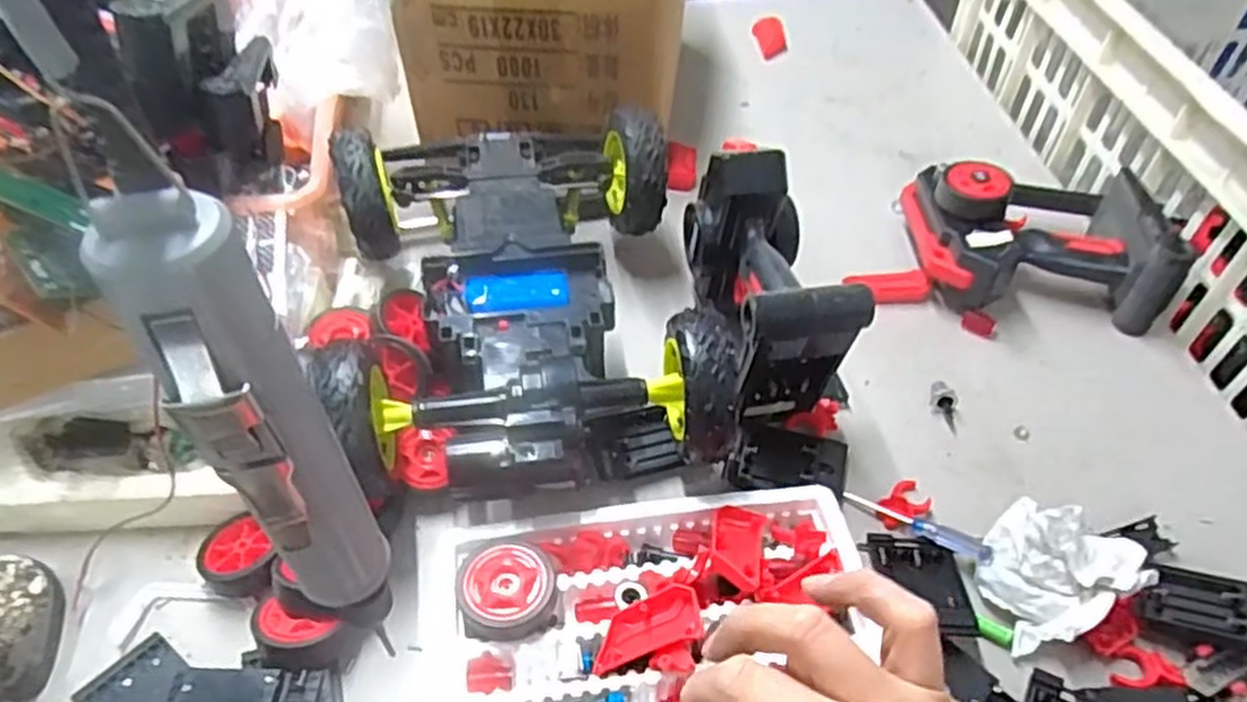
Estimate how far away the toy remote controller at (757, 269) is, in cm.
57.0
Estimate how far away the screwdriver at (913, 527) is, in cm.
52.1
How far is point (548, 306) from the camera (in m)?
0.507
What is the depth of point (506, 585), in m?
0.452
